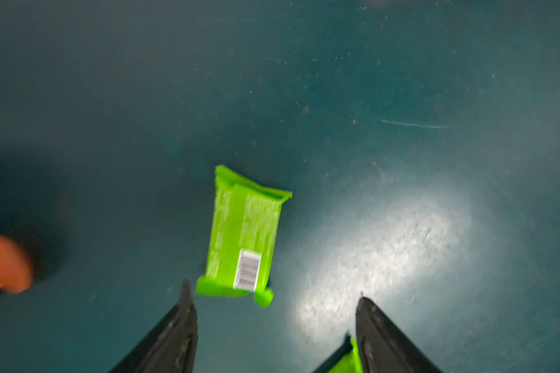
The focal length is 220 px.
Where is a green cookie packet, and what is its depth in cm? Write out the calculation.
Pixel: (248, 203)
Edge pixels: (232, 296), (253, 182)
Apparent span = √((253 - 232)² + (296 - 182)²) = 116 px
Real span ≈ 7.2 cm
Distance from the camera = focal length × real span / apparent span = 220 × 7.2 / 116 = 13.7 cm
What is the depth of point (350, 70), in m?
0.14
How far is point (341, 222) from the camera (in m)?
0.15
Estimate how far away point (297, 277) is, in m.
0.16
